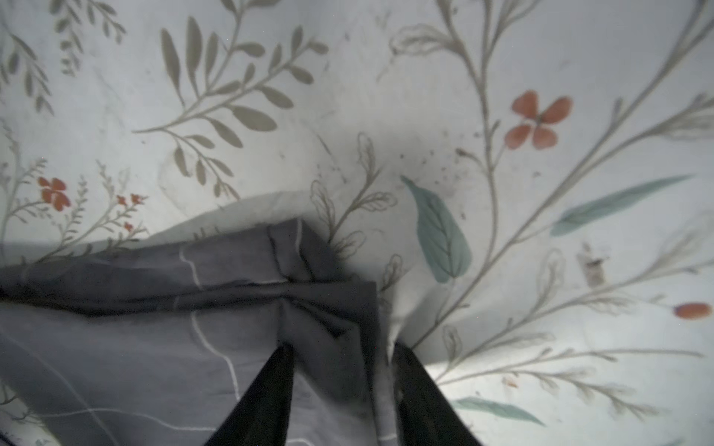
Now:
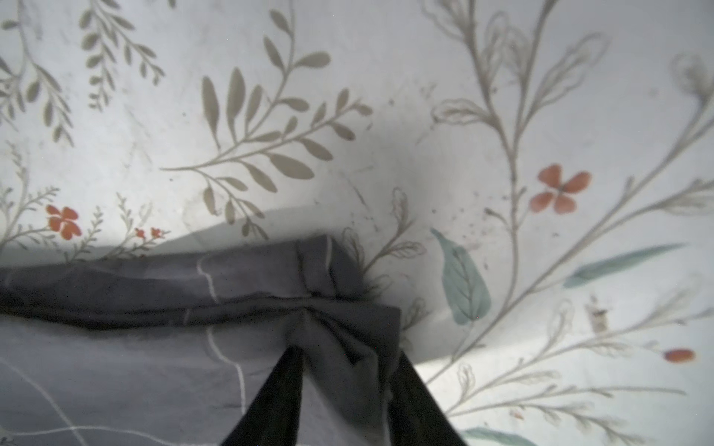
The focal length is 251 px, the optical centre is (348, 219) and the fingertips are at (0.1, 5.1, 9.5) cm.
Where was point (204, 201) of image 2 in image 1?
[175, 162]
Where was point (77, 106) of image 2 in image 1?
[52, 73]
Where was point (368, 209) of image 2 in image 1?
[334, 159]
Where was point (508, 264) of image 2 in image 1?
[487, 211]
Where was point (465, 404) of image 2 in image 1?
[453, 371]
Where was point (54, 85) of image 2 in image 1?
[30, 54]
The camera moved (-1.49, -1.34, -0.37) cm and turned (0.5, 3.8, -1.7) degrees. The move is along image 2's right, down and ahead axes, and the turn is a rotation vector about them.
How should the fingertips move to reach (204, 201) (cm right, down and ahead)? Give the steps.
Match in image 1: (175, 162)
Lens distortion: small
Without the rotation = (175, 162) rotated by (-0.5, -3.8, 1.7) degrees = (152, 156)
Shift in x = 152 − 204 = -52 px
Pixels from centre = 152 − 348 = -196 px
Depth = (focal length × move right − pixels from centre × move ahead) ÷ shift = (251 × (-1.49) − (-196) × (-0.37)) ÷ (-52) = (-373.99 − 72.52) ÷ (-52) = -446.51 ÷ (-52) = 8.6 cm
Right of the camera = (x − centre x) × depth ÷ focal length = (204 − 348) × 8.6 ÷ 251 = -4.9 cm
Down from the camera = (y − centre y) × depth ÷ focal length = (201 − 219) × 8.6 ÷ 251 = -0.6 cm
Offset = (right, down, depth) − fingertips = (-4.9, -0.6, 8.6) − (0.1, 5.1, 9.5) = (-5.0, -5.7, -0.9) cm
If I closed now, would that point be between the fingertips? no
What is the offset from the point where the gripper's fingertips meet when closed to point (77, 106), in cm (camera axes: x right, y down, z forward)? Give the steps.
Match in image 1: (52, 73)
Lens distortion: small
Without the rotation = (52, 73) rotated by (-0.5, -3.8, 1.7) degrees = (16, 54)
Shift in x = 16 − 77 = -61 px
Pixels from centre = 16 − 348 = -332 px
Depth = (focal length × move right − pixels from centre × move ahead) ÷ shift = (251 × (-1.49) − (-332) × (-0.37)) ÷ (-61) = (-373.99 − 122.84) ÷ (-61) = -496.83 ÷ (-61) = 8.1 cm
Right of the camera ≈ -8.8 cm
Down from the camera ≈ -3.5 cm
Offset = (right, down, depth) − fingertips = (-8.8, -3.5, 8.1) − (0.1, 5.1, 9.5) = (-8.9, -8.6, -1.4) cm
If I closed now, would that point be between the fingertips? no
